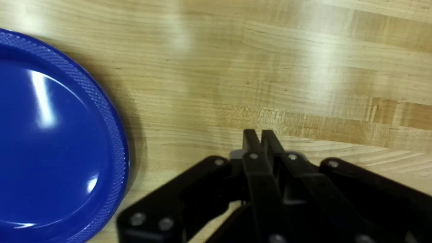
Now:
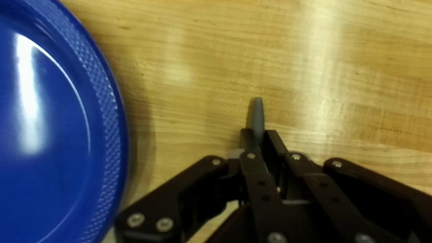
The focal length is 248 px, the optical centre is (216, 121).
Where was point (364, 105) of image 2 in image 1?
[292, 111]
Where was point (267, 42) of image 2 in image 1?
[219, 71]
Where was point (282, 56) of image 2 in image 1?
[231, 80]
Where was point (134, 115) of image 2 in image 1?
[130, 126]
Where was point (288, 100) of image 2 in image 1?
[236, 111]
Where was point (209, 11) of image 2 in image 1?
[176, 52]
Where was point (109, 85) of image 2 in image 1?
[112, 113]
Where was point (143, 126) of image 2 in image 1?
[137, 133]
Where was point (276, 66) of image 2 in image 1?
[227, 88]
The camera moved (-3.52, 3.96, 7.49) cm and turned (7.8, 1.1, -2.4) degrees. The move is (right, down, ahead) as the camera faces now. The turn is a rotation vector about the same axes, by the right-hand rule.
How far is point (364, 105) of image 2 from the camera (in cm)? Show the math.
In image 1: (292, 111)
Lens distortion: small
Corrected for the turn = (292, 111) rotated by (-7.8, -1.1, 2.4) degrees = (287, 148)
Disparity in x = 287 - 364 = -77 px
Pixels from centre = 287 - 216 = 71 px
Depth = (focal length · move right - pixels from centre · move ahead) / disparity = (248 · (-3.52) - 71 · 7.49) / (-77) = (-872.96 - 531.79) / (-77) = -1404.75 / (-77) = 18.2 cm
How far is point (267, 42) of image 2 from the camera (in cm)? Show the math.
In image 1: (219, 71)
Lens distortion: small
Corrected for the turn = (219, 71) rotated by (-7.8, -1.1, 2.4) degrees = (216, 105)
Disparity in y = 105 - 42 = 63 px
Pixels from centre = 105 - 121 = -16 px
Depth = (focal length · move down - pixels from centre · move ahead) / disparity = (248 · 3.96 - (-16) · 7.49) / 63 = (982.08 - (-119.84)) / 63 = 1101.92 / 63 = 17.5 cm
